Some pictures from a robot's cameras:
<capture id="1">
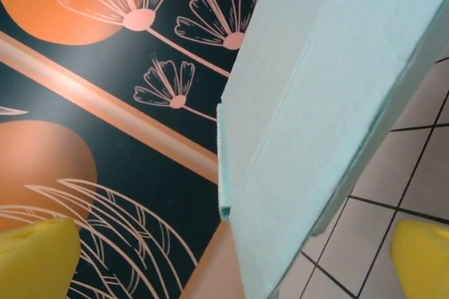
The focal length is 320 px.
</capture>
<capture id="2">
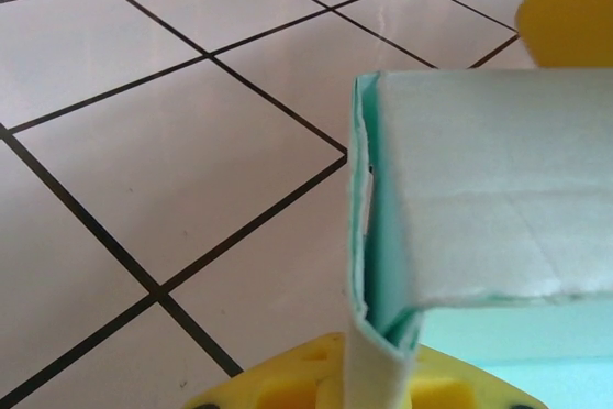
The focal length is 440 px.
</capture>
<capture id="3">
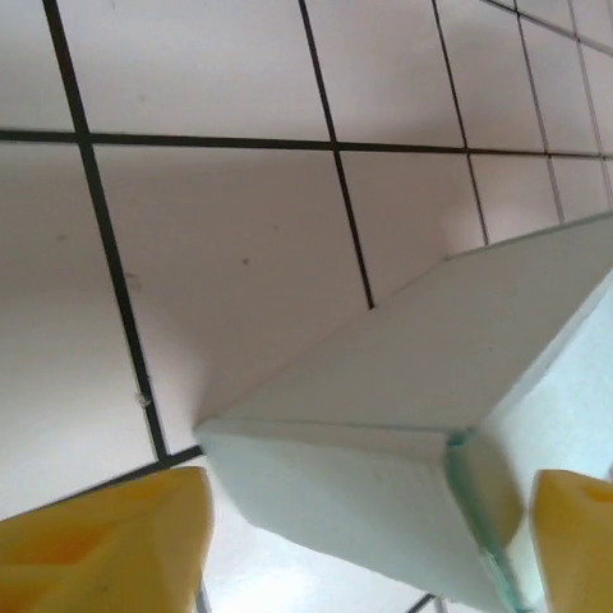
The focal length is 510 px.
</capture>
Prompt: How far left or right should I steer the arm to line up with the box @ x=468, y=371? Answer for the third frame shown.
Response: Right: 0.9 in

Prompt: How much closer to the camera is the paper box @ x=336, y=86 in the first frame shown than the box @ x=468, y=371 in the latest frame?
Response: 1.8 in

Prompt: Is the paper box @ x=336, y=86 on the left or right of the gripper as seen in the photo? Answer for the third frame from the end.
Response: Right

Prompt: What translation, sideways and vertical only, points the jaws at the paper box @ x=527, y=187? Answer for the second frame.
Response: Right: 0.9 in / up: 1.9 in

